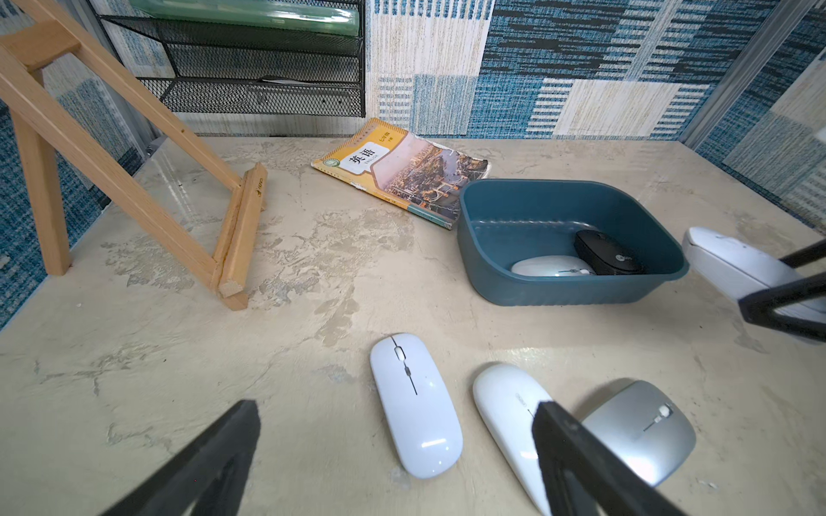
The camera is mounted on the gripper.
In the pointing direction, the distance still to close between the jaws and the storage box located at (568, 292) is 20 cm.
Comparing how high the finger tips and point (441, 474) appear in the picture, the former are higher.
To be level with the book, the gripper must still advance 42 cm.
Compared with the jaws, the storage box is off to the right.
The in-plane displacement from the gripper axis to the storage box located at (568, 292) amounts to 18 cm right and 9 cm down.
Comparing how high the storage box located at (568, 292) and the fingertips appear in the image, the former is higher.
